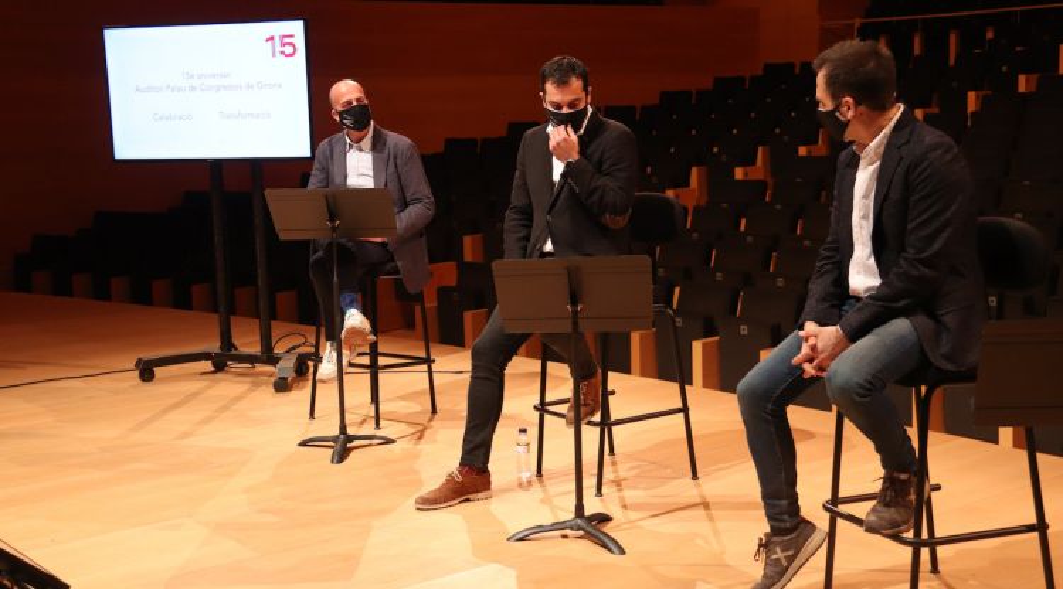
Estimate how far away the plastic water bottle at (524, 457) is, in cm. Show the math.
Endpoints: (522, 426), (525, 489)
Physical size: about 18.8 cm
Size in the image = sqrt((525 - 522)^2 + (489 - 426)^2) = 63 px
Focal length: about 1280 px
Depth = focal length * physical size / size in the image = 1280 * 18.8 / 63 = 382.0 cm
